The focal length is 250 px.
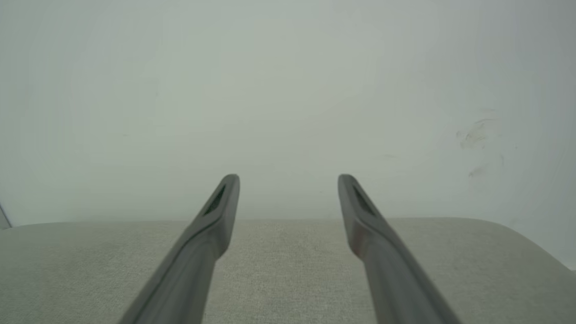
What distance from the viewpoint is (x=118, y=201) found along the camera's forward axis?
70.1 centimetres

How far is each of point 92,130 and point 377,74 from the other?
708 mm

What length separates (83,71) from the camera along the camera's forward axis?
587 millimetres

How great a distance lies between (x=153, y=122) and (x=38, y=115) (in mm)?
338

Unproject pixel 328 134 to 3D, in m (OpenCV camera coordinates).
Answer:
(0.093, -0.063, 0.581)

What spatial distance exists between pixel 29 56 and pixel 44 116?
0.489 feet

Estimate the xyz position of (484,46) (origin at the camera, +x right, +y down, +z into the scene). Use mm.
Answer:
(391, -230, 495)

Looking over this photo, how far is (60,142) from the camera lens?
0.659 metres

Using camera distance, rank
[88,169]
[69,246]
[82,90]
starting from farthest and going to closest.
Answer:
[88,169] > [82,90] > [69,246]

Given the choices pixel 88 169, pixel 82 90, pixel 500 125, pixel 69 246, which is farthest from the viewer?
pixel 88 169

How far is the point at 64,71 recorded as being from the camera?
1.942ft

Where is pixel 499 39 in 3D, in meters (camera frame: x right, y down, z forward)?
(0.417, -0.243, 0.488)

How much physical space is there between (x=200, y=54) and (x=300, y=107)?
0.810ft

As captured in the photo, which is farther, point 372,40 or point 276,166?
point 276,166

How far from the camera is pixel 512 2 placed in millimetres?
467

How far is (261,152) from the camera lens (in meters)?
0.610

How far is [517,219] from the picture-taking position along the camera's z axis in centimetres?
60.9

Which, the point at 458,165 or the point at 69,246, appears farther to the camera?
the point at 458,165

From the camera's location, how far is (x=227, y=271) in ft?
1.126

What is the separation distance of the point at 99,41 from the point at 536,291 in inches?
34.96

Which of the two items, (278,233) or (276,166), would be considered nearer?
(278,233)

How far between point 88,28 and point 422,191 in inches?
34.04

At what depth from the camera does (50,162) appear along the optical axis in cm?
68.5
